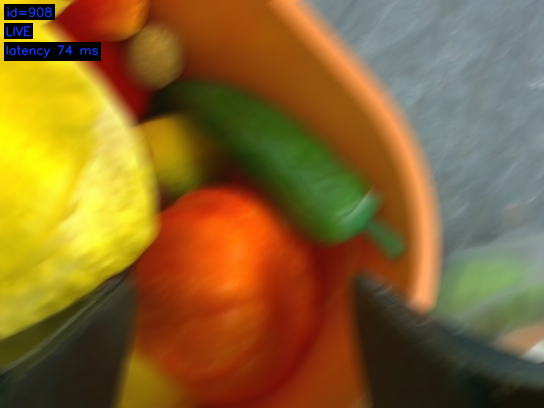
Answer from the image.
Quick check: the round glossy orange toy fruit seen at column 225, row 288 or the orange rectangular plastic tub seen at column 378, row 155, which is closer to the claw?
the round glossy orange toy fruit

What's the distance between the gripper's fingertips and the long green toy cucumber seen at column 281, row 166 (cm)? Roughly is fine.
5 centimeters

